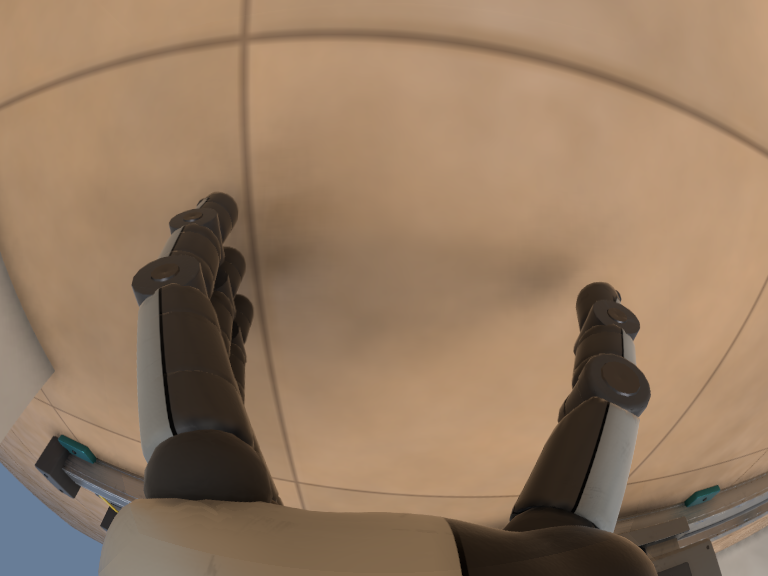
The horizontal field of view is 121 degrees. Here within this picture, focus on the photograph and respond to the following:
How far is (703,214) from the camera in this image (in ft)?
0.43

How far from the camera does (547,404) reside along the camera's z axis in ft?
0.68

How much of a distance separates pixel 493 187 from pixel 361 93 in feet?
0.21

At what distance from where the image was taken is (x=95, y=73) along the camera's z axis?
114 mm

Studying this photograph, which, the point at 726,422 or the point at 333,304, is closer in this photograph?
the point at 333,304

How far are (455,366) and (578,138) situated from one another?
13.1cm

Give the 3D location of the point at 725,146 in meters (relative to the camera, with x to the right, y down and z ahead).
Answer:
(0.168, -0.070, 0.112)

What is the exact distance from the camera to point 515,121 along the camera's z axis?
124 millimetres

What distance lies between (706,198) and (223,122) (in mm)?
231

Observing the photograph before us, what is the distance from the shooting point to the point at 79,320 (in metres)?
0.20

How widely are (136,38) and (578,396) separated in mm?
216

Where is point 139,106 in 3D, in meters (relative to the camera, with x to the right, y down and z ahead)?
(-0.112, -0.083, 0.125)

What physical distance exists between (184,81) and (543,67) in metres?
0.15

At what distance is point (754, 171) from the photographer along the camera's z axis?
0.375 feet

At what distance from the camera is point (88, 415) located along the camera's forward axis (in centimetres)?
27.7

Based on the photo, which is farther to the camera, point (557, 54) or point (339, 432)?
point (339, 432)

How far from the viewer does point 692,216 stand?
13.4cm

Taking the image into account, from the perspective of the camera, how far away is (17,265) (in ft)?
0.59

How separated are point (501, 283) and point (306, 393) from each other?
132 mm

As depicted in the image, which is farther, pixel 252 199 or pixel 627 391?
pixel 252 199

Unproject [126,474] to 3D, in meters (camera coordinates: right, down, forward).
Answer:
(-0.325, 0.236, 0.335)

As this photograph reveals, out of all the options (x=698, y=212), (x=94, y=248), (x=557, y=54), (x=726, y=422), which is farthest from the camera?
(x=726, y=422)

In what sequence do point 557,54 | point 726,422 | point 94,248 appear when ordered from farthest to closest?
1. point 726,422
2. point 94,248
3. point 557,54
